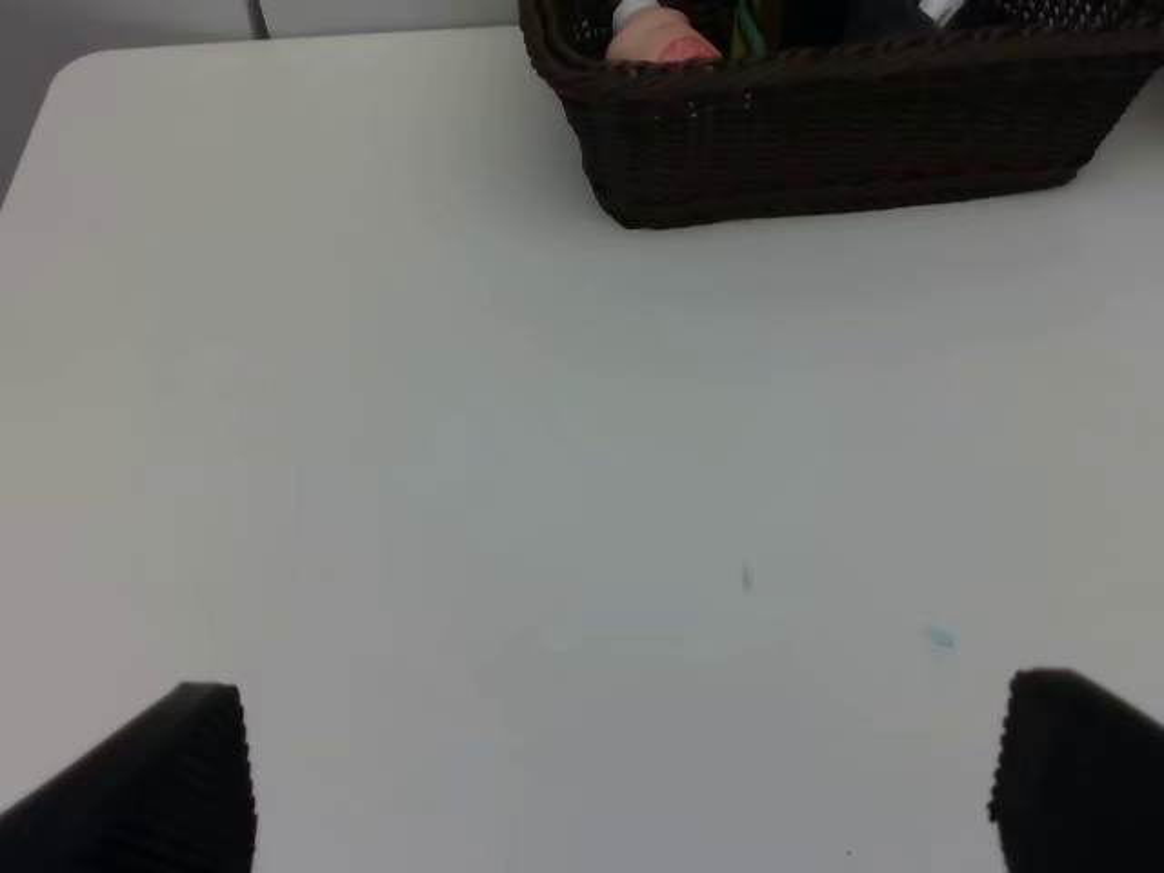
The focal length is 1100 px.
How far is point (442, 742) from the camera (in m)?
0.366
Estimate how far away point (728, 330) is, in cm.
48.2
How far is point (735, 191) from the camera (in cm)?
49.5
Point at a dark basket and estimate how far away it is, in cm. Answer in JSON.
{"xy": [837, 128], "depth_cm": 46.2}
